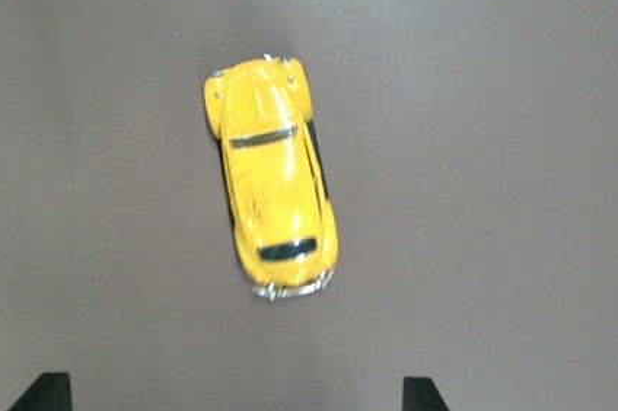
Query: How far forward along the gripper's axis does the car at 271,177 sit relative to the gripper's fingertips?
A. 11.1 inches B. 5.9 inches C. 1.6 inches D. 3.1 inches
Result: D
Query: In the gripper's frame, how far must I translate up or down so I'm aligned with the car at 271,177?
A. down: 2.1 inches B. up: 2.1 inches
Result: B
